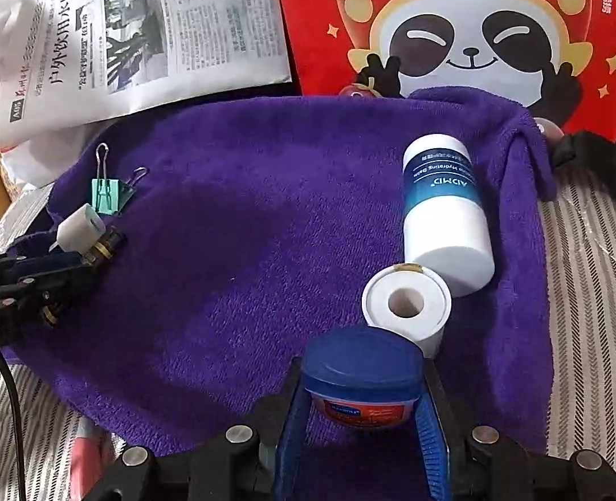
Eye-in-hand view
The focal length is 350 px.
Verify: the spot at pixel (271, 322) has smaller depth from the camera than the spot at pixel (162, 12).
yes
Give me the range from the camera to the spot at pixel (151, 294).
approx. 18.0 cm
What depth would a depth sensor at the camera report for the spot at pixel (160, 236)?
approx. 20.8 cm
